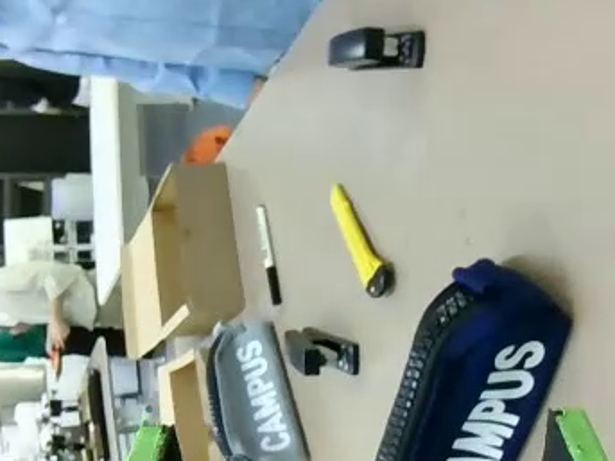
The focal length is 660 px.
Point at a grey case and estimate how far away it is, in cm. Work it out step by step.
Pixel: (257, 424)
Edge pixels: (212, 413), (291, 393)
Apparent size = √((291 - 212)² + (413 - 393)²) = 81 px
True size ≈ 10.1 cm
Depth = focal length × true size / apparent size = 660 × 10.1 / 81 = 82.3 cm
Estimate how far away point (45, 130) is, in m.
6.761
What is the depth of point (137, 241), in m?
1.208
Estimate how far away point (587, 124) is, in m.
0.383
